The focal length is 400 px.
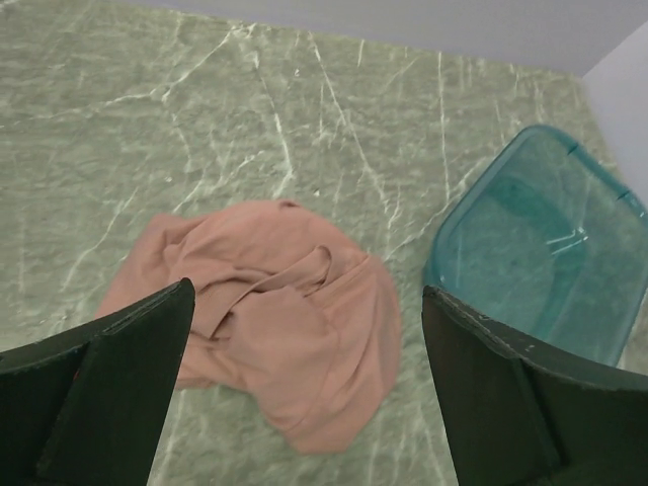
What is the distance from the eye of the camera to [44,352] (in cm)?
8.1

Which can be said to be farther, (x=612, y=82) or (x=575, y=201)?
(x=612, y=82)

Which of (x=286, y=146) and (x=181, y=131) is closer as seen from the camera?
(x=181, y=131)

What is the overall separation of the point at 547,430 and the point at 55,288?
427 millimetres

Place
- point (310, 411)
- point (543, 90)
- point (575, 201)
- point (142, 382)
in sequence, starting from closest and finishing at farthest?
point (142, 382) → point (310, 411) → point (575, 201) → point (543, 90)

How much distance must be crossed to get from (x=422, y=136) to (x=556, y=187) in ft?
0.823

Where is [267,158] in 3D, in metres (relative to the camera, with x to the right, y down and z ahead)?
(-0.070, -0.111, 0.503)

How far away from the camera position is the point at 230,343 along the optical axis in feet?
1.132

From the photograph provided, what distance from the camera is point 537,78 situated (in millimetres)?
757

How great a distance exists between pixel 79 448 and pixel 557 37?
2.942 feet

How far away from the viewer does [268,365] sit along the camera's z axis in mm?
339

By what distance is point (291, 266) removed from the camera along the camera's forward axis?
0.398 m

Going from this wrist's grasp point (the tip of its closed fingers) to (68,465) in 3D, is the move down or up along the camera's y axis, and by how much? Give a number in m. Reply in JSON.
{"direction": "down", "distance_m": 0.027}

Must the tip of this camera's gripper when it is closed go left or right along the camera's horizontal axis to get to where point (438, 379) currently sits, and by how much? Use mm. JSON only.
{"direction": "right", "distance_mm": 44}

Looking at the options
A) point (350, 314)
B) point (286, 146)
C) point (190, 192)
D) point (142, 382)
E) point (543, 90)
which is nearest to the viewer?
point (142, 382)

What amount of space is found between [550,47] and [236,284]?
2.439 feet

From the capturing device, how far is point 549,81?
0.767 meters

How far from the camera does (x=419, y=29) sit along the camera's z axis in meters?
0.649

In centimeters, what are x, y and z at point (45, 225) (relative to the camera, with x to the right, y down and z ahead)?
(-27.9, -2.0, 39.4)

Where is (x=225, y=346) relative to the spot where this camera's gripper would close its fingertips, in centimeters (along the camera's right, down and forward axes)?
(-8.3, 7.5, 21.1)

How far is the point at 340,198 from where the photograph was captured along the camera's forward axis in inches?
20.21

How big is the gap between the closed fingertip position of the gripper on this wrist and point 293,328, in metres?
0.218

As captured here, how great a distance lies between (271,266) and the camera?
39.2 cm

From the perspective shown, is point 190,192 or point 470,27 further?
point 470,27

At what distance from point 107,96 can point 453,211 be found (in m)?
0.460

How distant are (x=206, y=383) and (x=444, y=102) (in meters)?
0.551

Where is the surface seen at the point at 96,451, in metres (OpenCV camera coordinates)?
(-0.050, 0.046, 0.087)
